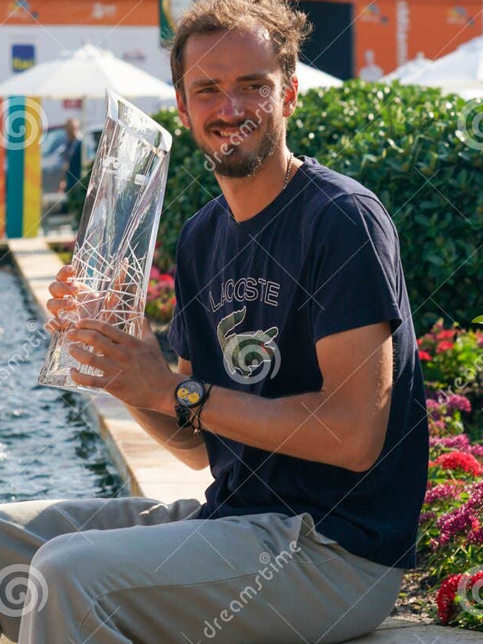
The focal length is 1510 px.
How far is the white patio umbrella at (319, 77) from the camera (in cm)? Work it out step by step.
Edge pixels: (296, 65), (342, 85)
Physical size ≈ 41.1 cm
Apparent size = √((342 - 296)² + (85 - 65)²) = 50 px
Distance from the camera = focal length · physical size / apparent size = 1510 · 41.1 / 50 = 1241.2 cm
